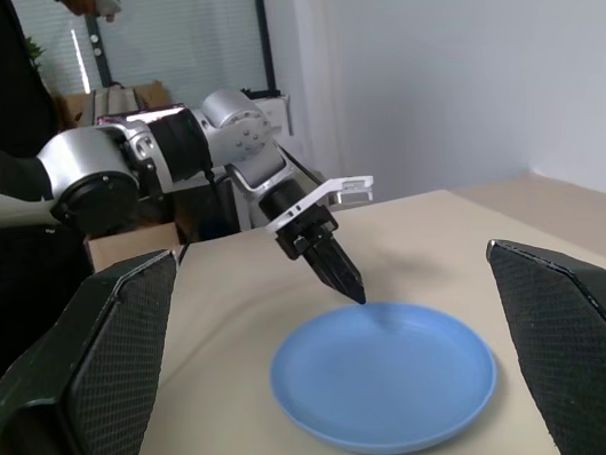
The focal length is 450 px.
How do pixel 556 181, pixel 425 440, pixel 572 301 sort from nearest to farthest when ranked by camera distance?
pixel 572 301 < pixel 425 440 < pixel 556 181

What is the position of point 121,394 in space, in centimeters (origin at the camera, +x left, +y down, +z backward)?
(2.8, 2.6, -6.9)

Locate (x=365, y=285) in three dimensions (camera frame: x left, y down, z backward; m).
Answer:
(-0.073, 0.068, -0.532)

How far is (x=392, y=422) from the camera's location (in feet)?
1.065

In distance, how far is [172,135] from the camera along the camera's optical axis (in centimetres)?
38.9

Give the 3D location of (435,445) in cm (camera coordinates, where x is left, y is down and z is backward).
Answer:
(-8.9, 14.7, -30.1)

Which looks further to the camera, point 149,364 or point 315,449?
point 315,449

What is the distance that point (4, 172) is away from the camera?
1.054ft

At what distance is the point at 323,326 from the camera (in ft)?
1.460

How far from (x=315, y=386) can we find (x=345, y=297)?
5.86 inches

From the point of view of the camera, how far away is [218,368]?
41.9cm

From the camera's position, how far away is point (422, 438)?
0.308 meters

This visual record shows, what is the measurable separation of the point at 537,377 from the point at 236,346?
391 millimetres

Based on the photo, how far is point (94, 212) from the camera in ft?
1.168

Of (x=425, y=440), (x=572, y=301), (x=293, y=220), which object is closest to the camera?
(x=572, y=301)

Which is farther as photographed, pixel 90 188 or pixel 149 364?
pixel 90 188

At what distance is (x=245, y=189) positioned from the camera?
0.458 m

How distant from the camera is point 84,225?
35.8cm

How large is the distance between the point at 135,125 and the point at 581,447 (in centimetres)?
38.4

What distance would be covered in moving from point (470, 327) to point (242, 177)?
10.06 inches

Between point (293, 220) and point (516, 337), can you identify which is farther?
point (293, 220)

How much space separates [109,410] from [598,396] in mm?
73

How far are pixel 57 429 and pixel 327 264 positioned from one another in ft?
1.306
